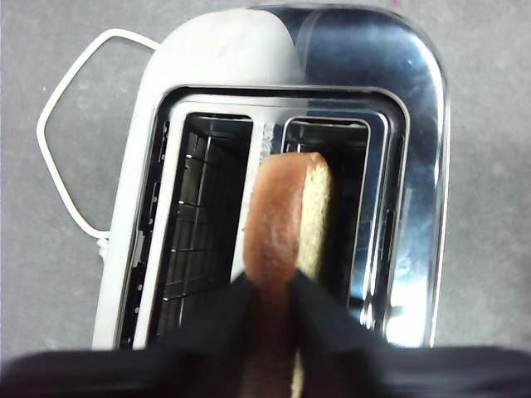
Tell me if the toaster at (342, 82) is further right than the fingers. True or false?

true

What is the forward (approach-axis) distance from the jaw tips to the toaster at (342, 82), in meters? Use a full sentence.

Along the gripper's pointing direction, the toaster at (342, 82) lies ahead of the fingertips by 0.069 m.

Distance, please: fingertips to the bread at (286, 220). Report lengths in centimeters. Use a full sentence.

The gap from the gripper tips to the bread at (286, 220) is around 3.0 cm.

